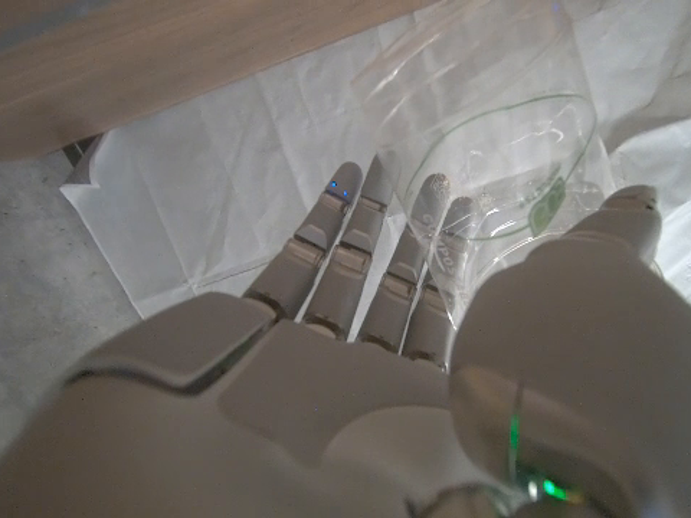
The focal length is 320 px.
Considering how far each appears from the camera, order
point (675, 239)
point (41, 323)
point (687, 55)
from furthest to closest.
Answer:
1. point (41, 323)
2. point (675, 239)
3. point (687, 55)

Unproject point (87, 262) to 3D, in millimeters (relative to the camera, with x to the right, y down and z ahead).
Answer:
(-476, 8, 681)

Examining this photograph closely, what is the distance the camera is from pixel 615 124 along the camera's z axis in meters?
0.43

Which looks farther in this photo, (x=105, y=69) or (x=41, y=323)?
(x=41, y=323)

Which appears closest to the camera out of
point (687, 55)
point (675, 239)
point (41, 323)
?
point (687, 55)

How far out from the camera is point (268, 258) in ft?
2.04

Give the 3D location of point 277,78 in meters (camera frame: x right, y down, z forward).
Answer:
(-0.102, -0.261, 0.532)

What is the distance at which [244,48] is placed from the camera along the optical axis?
1.431 ft

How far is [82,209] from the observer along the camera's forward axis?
0.66 meters

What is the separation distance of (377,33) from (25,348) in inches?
26.94

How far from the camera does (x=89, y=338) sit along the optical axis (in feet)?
2.12

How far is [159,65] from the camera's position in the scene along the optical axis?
1.378 ft

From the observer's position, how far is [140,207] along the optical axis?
0.64 metres

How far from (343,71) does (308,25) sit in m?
0.10

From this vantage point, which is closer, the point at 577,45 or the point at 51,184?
the point at 577,45

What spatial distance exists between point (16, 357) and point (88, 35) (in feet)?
1.50

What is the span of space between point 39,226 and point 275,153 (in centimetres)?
41.1

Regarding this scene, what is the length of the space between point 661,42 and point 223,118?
2.170 ft

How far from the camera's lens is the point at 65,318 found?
2.032 ft

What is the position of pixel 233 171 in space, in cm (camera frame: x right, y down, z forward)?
(-18.6, -13.7, 59.1)

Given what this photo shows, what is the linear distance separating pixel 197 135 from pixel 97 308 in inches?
14.19

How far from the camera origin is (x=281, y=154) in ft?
1.86

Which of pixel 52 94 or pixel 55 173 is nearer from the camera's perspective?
pixel 52 94
